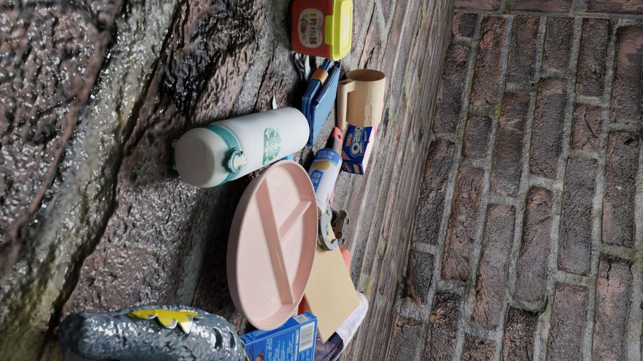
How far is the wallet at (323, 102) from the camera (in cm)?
78.7
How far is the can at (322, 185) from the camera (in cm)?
82.2
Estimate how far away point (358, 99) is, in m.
0.937
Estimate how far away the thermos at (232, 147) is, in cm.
53.6
